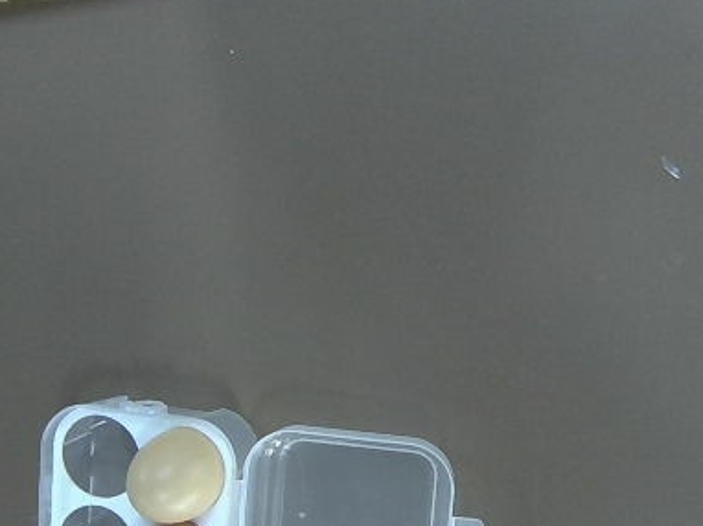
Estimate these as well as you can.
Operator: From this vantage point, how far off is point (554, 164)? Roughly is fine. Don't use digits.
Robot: Sixteen inches.
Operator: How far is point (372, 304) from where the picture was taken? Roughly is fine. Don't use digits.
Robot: Seventeen inches.
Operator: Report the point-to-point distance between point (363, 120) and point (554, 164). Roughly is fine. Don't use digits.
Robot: Four inches.
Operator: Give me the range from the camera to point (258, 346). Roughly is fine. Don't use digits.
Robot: Seventeen inches.
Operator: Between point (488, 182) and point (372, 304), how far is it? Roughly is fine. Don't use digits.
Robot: Three inches.
